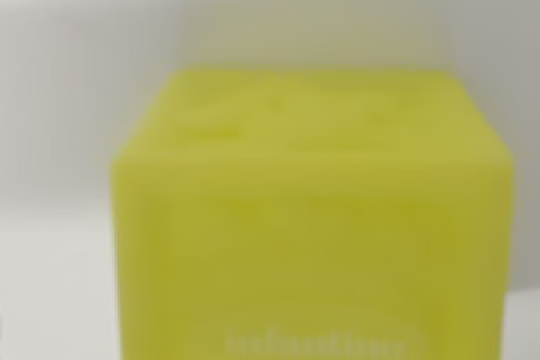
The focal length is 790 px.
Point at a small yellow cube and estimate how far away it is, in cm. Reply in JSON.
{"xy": [313, 217], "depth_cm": 11.4}
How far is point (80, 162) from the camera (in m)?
0.161
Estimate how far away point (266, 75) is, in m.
0.154
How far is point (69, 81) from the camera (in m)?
0.156
